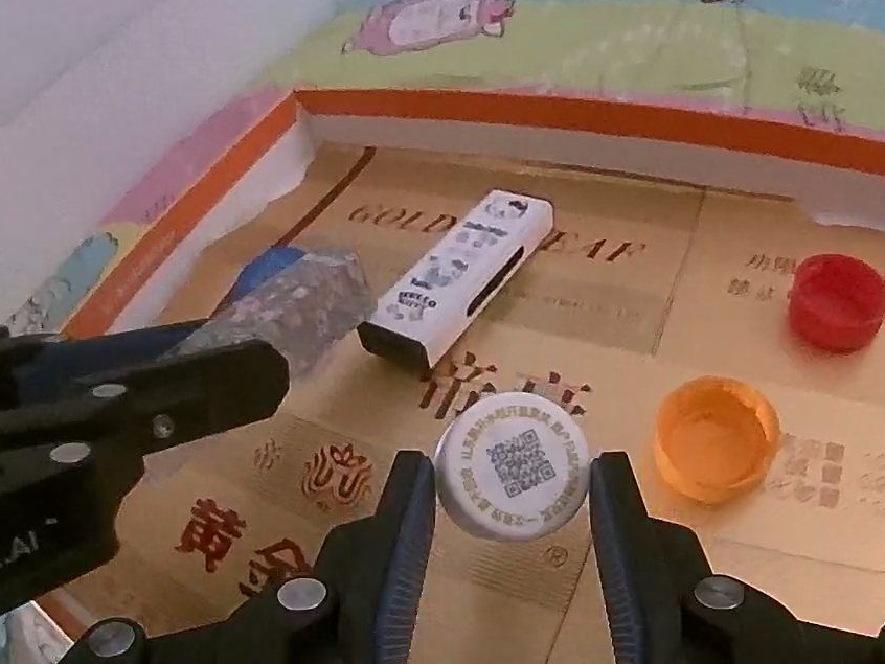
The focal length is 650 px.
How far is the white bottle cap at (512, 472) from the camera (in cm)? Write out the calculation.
Physical size ≈ 2.8 cm
Edge pixels: (512, 392), (512, 540)
Size in the image = 540 − 392 = 148 px
Distance = focal length × physical size ÷ size in the image = 650 × 2.8 ÷ 148 = 12.3 cm
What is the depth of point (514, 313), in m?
0.195
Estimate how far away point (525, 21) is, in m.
0.368
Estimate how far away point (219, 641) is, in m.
0.065
